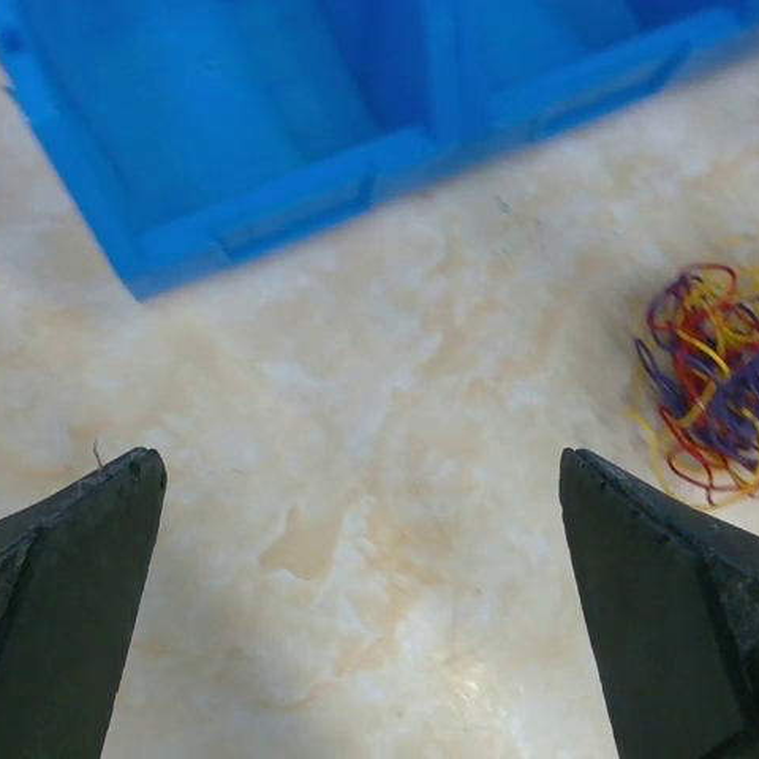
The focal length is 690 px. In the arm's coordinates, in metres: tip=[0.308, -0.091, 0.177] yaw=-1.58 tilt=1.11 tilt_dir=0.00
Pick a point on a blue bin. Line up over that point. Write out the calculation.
Blue bin: at (279, 204)
Where the gripper would land: (370, 510)
Error right in the image: about -0.036 m
Error up in the image: about 0.118 m
Image right, in the arm's axes = (cos(yaw), sin(yaw)) = (cos(-1.58), sin(-1.58)) = (-0.009, -1.000)
Image up, in the arm's axes = (-sin(yaw), cos(yaw)) = (1.000, -0.009)
Move = error right * image right + error up * image up = -0.036 * (-0.009, -1.000) + 0.118 * (1.000, -0.009) = (0.118, 0.035) m
Target = tip + move = (0.308, -0.091) + (0.118, 0.035) = (0.426, -0.056) m
Length of the move = sqrt(0.118^2 + 0.035^2) = 0.123 m
Already lined up (within 0.02 m)? 0.123 >= 0.02, so no
